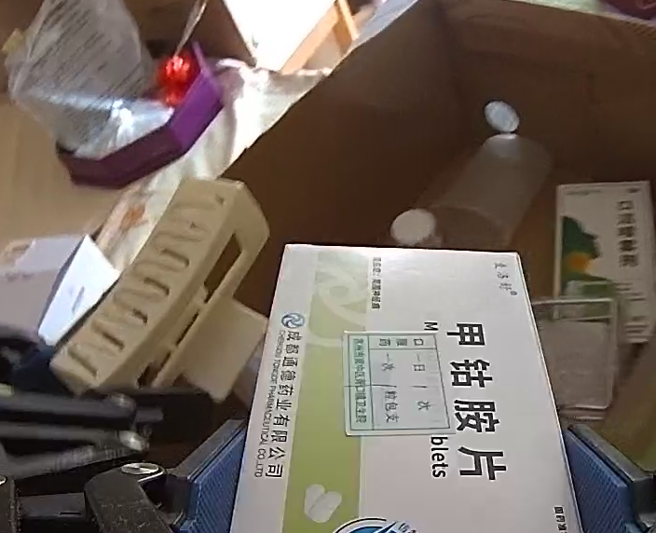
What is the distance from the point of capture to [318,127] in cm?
36.7

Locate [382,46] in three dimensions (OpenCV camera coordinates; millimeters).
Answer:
(29, -124, 381)

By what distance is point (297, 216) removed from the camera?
380mm

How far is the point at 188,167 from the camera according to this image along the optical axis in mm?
1053

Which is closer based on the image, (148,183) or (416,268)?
(416,268)

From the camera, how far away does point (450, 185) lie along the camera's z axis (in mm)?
457

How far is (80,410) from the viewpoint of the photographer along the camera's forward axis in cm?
16.0

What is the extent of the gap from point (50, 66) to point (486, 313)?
109.4 centimetres

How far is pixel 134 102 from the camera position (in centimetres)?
112.2

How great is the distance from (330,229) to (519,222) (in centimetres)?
11.6

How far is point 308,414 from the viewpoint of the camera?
133 mm

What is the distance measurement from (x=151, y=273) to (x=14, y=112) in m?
1.410

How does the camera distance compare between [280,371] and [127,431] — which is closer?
[280,371]

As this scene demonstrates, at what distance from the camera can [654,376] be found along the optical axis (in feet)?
0.761

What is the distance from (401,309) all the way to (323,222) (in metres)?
0.245

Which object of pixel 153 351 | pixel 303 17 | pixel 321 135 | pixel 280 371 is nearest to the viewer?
pixel 280 371

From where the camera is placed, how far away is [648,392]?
0.765 ft

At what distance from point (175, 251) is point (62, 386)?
57mm

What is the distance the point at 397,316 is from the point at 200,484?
63 millimetres

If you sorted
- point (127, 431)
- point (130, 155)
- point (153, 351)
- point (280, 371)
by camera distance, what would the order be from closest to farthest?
point (280, 371)
point (127, 431)
point (153, 351)
point (130, 155)

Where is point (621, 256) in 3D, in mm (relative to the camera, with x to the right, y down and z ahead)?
(154, -5, 346)

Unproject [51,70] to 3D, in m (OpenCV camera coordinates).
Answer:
(-0.466, -0.323, 1.068)

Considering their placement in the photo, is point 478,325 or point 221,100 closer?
point 478,325
